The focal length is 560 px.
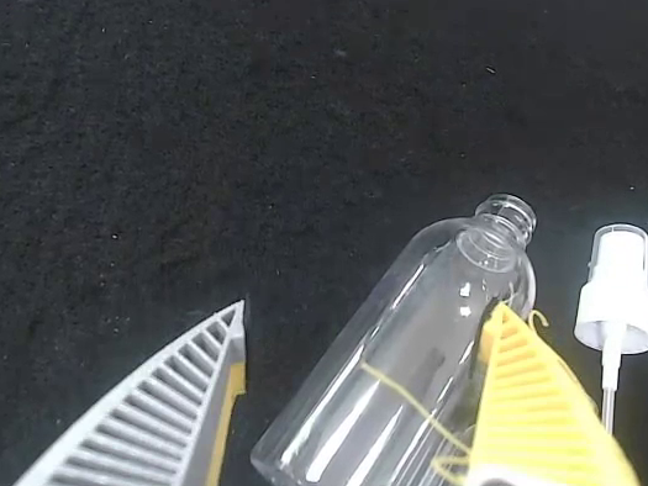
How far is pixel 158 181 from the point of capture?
19.8 centimetres

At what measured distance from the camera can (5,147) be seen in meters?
0.193

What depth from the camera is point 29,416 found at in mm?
157

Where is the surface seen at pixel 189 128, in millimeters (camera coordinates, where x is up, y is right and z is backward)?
(43, -51, -210)

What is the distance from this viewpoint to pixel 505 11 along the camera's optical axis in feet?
0.881

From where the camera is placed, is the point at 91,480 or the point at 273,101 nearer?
the point at 91,480

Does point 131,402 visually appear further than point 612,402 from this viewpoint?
No

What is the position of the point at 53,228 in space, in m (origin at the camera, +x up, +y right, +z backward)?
(0.005, -0.088, -0.182)

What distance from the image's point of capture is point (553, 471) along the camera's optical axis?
0.094 meters

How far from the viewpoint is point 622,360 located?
194mm

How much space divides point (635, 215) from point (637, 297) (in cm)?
4.8

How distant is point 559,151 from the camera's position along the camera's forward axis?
234 millimetres

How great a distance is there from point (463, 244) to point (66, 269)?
126 millimetres

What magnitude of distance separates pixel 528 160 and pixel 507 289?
79 millimetres

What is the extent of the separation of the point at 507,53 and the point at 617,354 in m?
0.141

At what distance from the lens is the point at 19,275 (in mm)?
174

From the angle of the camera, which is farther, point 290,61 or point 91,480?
point 290,61

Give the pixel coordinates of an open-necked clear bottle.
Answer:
(404, 371)
